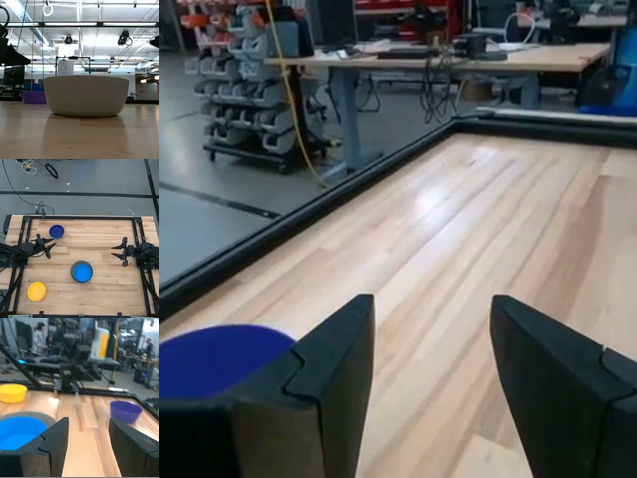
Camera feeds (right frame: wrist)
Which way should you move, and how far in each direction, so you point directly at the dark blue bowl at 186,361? Approximately 131 mm left and 93 mm down.
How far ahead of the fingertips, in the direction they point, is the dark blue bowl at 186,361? 110 mm forward.
